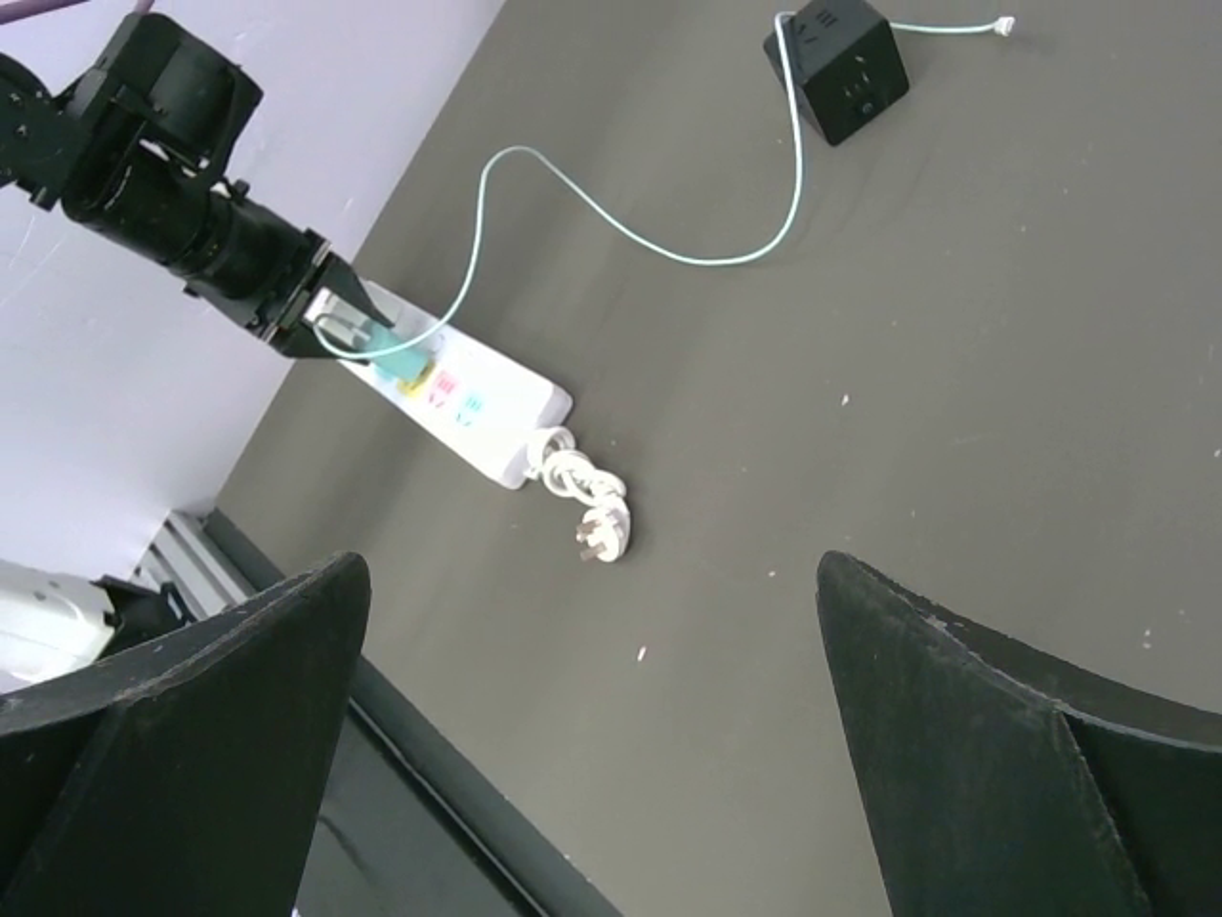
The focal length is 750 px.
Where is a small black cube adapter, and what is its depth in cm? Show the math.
Pixel: (846, 62)
Opposite edges: (795, 82), (896, 48)
Apparent size = sqrt((896 - 795)**2 + (82 - 48)**2) = 107 px
Real size ~ 6.5 cm
Distance = focal length * real size / apparent size = 750 * 6.5 / 107 = 45.6 cm
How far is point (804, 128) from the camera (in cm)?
51.4
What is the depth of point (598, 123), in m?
0.647
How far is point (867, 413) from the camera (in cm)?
41.3
